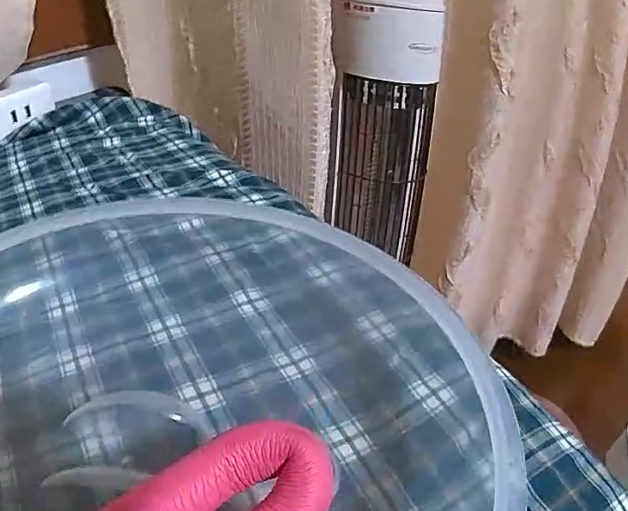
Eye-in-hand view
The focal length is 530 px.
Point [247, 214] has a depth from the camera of 22 cm.
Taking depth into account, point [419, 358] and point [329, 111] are 36 cm apart.
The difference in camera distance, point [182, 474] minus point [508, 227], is -90 cm.
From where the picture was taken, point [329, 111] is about 51 cm away.
